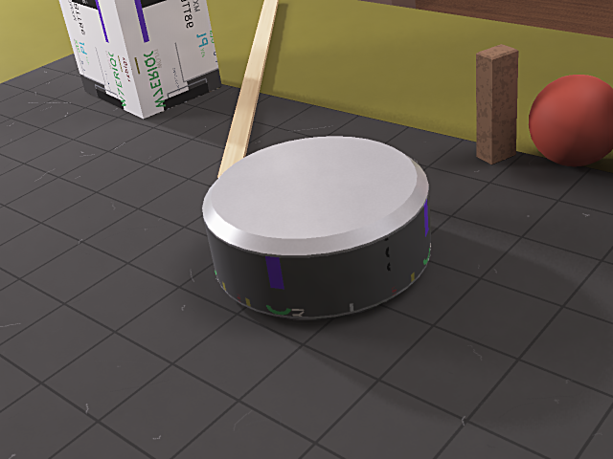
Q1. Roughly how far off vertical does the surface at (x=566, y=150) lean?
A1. around 15 degrees

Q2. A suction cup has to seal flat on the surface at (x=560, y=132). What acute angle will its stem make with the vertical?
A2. around 80 degrees

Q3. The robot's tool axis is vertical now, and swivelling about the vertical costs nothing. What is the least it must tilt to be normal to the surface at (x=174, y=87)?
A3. around 90 degrees

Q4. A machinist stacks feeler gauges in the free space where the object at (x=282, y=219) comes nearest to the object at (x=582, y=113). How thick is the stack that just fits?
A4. around 0.07 m

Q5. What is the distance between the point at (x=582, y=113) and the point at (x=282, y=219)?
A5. around 0.14 m

